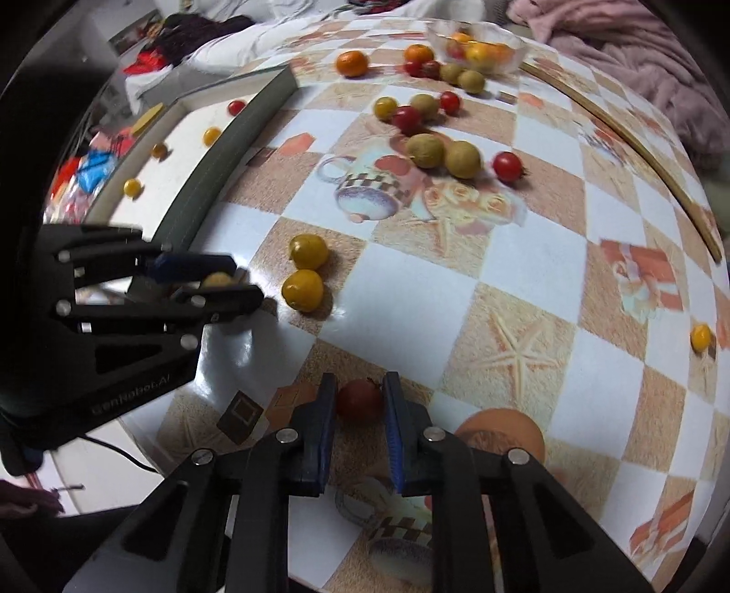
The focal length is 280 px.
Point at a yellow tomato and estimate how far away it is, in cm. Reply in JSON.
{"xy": [302, 291], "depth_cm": 13.7}
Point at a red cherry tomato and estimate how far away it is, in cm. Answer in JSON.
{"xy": [508, 167], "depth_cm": 14.5}
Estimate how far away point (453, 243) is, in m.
0.15
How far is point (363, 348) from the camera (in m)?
0.14
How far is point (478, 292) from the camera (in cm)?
13.9
